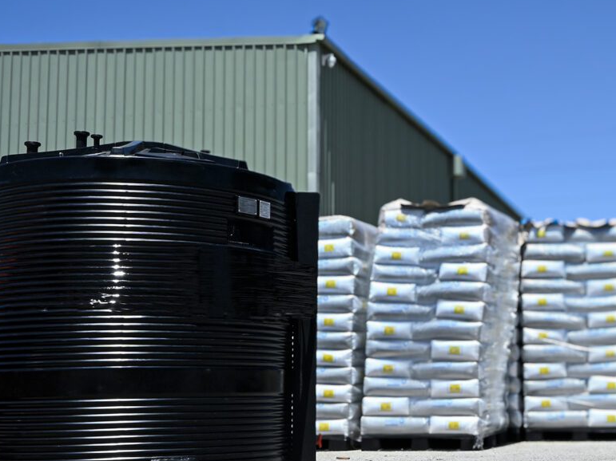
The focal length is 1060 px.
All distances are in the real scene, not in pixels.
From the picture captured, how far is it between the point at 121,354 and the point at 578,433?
22.6ft

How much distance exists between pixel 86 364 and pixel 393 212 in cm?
526

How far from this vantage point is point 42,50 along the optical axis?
16.5m

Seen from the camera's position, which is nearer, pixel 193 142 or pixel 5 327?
pixel 5 327

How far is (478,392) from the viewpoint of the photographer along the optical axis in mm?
10734

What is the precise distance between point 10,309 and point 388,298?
498 centimetres

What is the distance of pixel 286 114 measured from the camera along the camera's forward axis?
50.9 feet

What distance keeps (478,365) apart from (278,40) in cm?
682

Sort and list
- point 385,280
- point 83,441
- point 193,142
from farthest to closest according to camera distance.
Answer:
1. point 193,142
2. point 385,280
3. point 83,441

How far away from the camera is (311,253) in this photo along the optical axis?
7993 millimetres

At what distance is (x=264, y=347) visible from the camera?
7.51 metres

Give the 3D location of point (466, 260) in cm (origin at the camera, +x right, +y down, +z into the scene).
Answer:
(165, 31, 1107)

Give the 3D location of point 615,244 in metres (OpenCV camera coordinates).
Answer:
(3.54, 0.16, 12.19)

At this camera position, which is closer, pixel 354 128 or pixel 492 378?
pixel 492 378

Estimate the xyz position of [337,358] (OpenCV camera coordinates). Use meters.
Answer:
(0.32, 1.37, 11.34)

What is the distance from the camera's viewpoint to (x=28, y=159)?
717 centimetres

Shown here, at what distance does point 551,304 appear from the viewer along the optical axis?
12.2m

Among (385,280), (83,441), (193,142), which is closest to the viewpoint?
(83,441)

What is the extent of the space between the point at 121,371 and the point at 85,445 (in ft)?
1.71

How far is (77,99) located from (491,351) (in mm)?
8205

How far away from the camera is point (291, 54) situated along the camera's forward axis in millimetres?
15623

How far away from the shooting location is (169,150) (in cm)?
762
